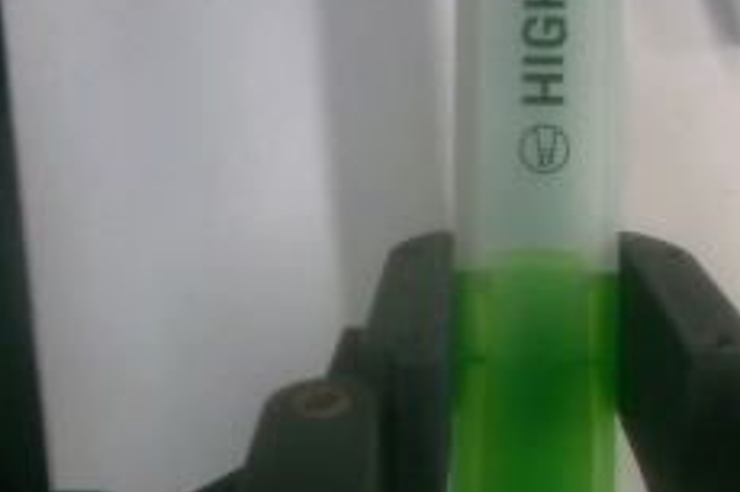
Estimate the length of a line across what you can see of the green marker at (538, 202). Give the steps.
Physical size ≈ 1.8 cm
Edges: (459, 201), (614, 203)
Apparent size = √((614 - 459)² + (203 - 201)²) = 155 px
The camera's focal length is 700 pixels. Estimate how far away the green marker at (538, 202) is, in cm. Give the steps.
Distance = focal length · physical size / apparent size = 700 · 1.8 / 155 = 8.1 cm
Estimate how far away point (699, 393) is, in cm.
6.9
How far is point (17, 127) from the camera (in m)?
0.118
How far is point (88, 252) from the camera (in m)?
0.118
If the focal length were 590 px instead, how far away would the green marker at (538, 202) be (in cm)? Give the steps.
Distance = focal length · physical size / apparent size = 590 · 1.8 / 155 = 6.9 cm
